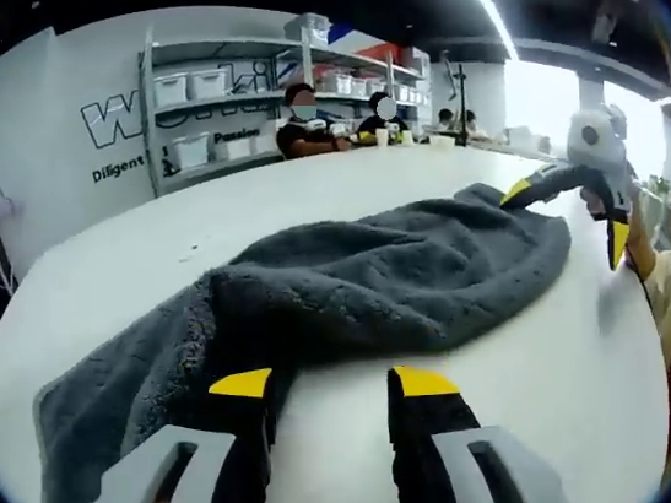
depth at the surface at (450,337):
16.2 centimeters
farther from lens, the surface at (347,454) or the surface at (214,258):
The surface at (214,258)
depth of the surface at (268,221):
40.5 centimeters
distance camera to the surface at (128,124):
156.4 centimeters
